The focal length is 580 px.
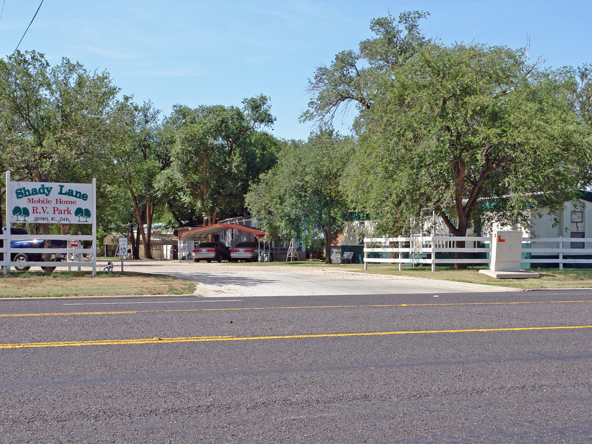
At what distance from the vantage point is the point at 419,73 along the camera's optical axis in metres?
21.1

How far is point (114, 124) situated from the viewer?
21.8 metres

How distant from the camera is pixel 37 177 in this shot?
69.6 ft

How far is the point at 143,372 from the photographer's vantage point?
566cm

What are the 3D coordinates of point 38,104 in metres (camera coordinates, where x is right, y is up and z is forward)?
(-9.15, 4.18, 21.03)

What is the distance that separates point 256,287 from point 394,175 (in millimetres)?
8006

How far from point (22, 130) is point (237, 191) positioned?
81.1 feet

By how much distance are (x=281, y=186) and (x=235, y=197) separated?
1209cm

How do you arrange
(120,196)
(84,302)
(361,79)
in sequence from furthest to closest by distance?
1. (120,196)
2. (361,79)
3. (84,302)

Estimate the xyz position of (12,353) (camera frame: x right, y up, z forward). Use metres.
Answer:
(-3.13, -1.45, 6.55)

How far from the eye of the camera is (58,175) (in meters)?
21.2

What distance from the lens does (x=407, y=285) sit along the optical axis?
1680cm

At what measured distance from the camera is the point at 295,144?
37.9m

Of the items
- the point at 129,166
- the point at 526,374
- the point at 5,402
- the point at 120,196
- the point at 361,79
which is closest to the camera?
the point at 5,402

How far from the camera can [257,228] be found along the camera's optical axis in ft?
132

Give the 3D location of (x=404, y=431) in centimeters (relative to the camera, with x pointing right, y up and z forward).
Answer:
(76, -147, 406)

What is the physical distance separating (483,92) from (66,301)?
15.5 m

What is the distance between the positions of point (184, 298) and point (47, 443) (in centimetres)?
928

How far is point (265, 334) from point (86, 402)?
3315 millimetres

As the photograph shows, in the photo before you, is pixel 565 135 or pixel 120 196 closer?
pixel 565 135

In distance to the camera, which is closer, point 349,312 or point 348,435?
point 348,435

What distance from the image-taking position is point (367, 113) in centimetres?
2374

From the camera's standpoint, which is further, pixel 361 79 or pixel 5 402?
pixel 361 79
